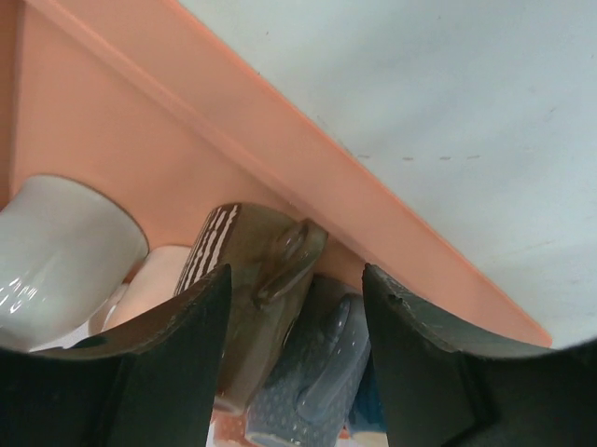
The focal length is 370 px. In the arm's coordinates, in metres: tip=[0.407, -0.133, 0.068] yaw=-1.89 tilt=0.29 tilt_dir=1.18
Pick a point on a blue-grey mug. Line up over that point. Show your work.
Blue-grey mug: at (317, 372)
Spot straight below the gripper: (306, 244)
Error right in the picture ~ 0.015 m
Error up in the picture ~ -0.060 m
Picture right, in the arm's axes = (cos(yaw), sin(yaw)) = (cos(-1.89), sin(-1.89)) = (-0.314, -0.949)
Picture up, in the arm's axes = (-sin(yaw), cos(yaw)) = (0.949, -0.314)
Move = error right * picture right + error up * picture up = 0.015 * (-0.314, -0.949) + (-0.060) * (0.949, -0.314) = (-0.062, 0.005) m
Goal = tip + move = (0.407, -0.133) + (-0.062, 0.005) = (0.345, -0.128) m
Length of the move = sqrt((-0.062)**2 + 0.005**2) = 0.062 m
Lined up to begin with (within 0.02 m)? 0.062 >= 0.02, so no
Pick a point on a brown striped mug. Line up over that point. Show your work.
Brown striped mug: at (252, 251)
Spot straight below the gripper: (306, 244)
Error right in the picture ~ -0.024 m
Error up in the picture ~ -0.008 m
Picture right, in the arm's axes = (cos(yaw), sin(yaw)) = (cos(-1.89), sin(-1.89)) = (-0.314, -0.949)
Picture up, in the arm's axes = (-sin(yaw), cos(yaw)) = (0.949, -0.314)
Move = error right * picture right + error up * picture up = -0.024 * (-0.314, -0.949) + (-0.008) * (0.949, -0.314) = (0.000, 0.025) m
Goal = tip + move = (0.407, -0.133) + (0.000, 0.025) = (0.407, -0.108) m
Length of the move = sqrt(0.000**2 + 0.025**2) = 0.025 m
Lined up to begin with (within 0.02 m)? 0.025 >= 0.02, so no
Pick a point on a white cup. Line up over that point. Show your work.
White cup: at (55, 251)
Spot straight below the gripper: (306, 244)
Error right in the picture ~ -0.129 m
Error up in the picture ~ -0.026 m
Picture right, in the arm's axes = (cos(yaw), sin(yaw)) = (cos(-1.89), sin(-1.89)) = (-0.314, -0.949)
Picture up, in the arm's axes = (-sin(yaw), cos(yaw)) = (0.949, -0.314)
Move = error right * picture right + error up * picture up = -0.129 * (-0.314, -0.949) + (-0.026) * (0.949, -0.314) = (0.016, 0.131) m
Goal = tip + move = (0.407, -0.133) + (0.016, 0.131) = (0.423, -0.002) m
Length of the move = sqrt(0.016**2 + 0.131**2) = 0.132 m
Lined up to begin with (within 0.02 m)? 0.132 >= 0.02, so no
